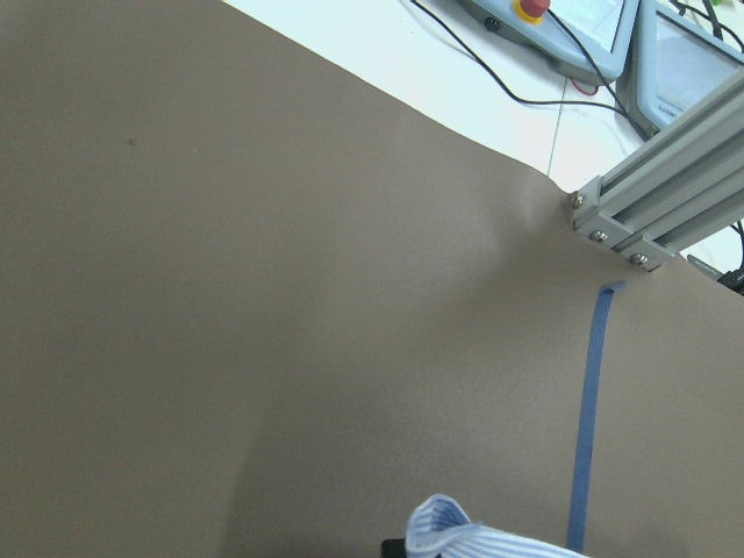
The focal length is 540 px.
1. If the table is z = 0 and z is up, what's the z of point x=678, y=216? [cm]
5.3cm
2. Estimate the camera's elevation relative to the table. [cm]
23.8cm
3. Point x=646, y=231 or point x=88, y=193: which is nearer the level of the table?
point x=88, y=193
